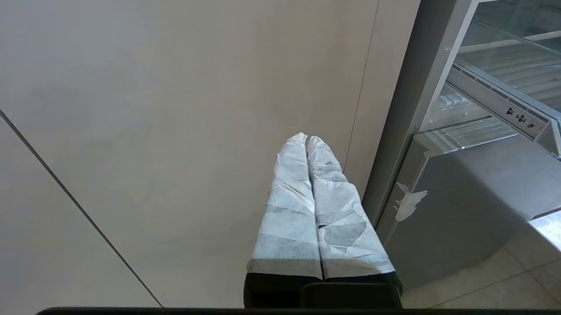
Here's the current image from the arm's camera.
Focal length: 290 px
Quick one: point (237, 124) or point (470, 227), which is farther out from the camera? Point (470, 227)
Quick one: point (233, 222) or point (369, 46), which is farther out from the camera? Point (233, 222)
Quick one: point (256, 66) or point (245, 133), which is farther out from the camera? Point (245, 133)
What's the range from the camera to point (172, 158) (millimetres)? 399 mm
